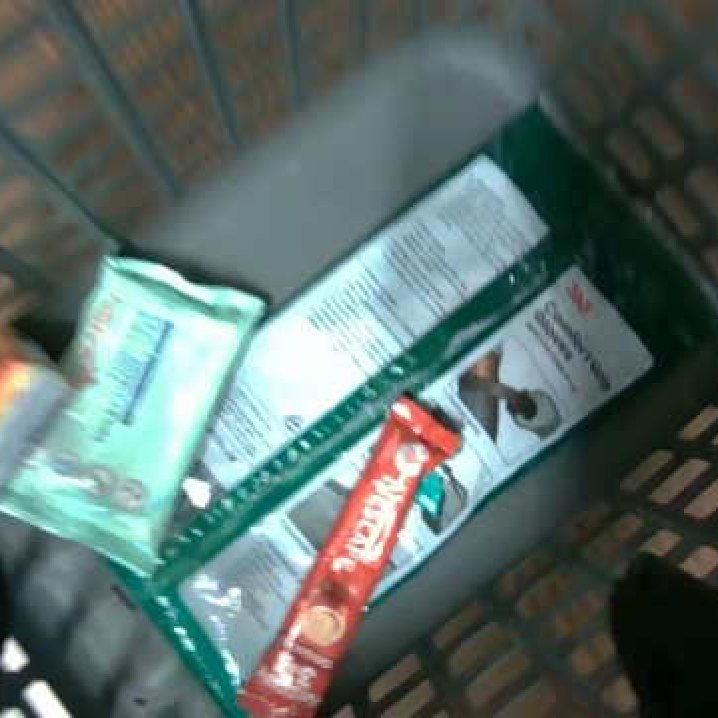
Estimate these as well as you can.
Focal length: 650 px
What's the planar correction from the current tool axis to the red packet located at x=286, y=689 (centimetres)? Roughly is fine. 1 left, 18 down
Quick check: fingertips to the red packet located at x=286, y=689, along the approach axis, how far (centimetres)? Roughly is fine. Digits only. 12
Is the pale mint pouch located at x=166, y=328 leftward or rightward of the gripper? left
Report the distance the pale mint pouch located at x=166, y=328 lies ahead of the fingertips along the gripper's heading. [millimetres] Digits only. 193
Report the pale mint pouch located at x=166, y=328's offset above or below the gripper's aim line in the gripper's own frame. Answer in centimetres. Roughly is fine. 4 down
